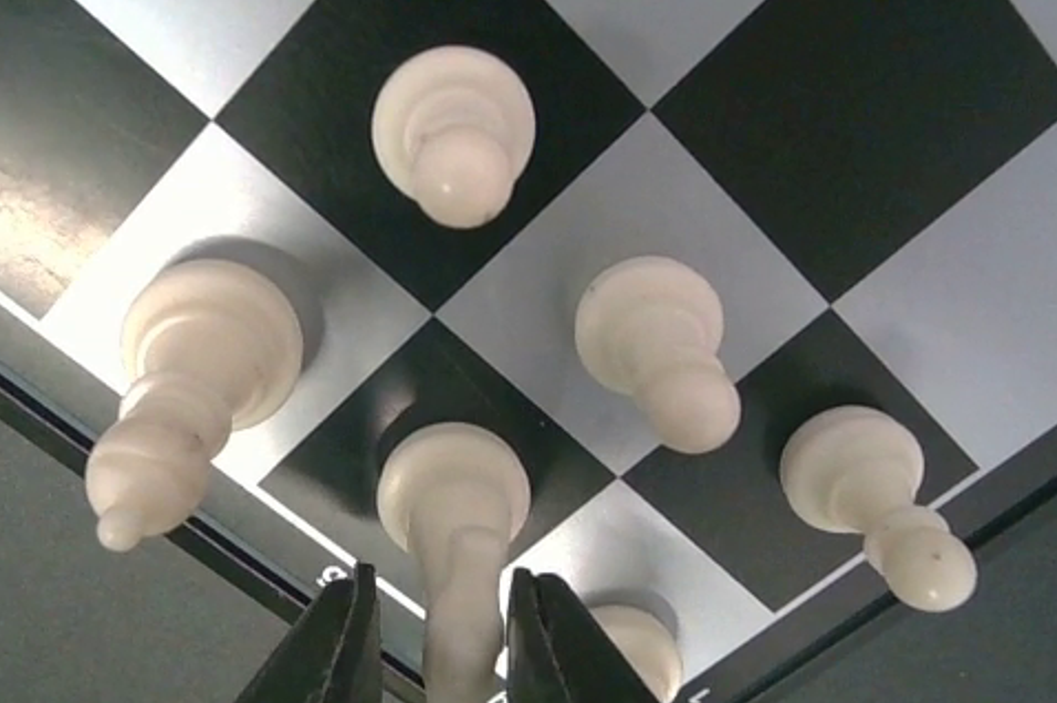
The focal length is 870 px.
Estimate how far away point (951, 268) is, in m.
0.095
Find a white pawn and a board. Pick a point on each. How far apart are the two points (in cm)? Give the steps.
White pawn: pixel (854, 465), depth ≈ 9.7 cm
Board: pixel (63, 40), depth ≈ 8.5 cm
Gap across the image ≈ 9.5 cm
Depth gap = 9.7 - 8.5 = 1.2 cm
Distance = √(gap across the image² + depth gap²) = √(9.5² + 1.2²) = 9.6 cm
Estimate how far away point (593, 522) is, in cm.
10.9
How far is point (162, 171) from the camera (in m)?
0.090
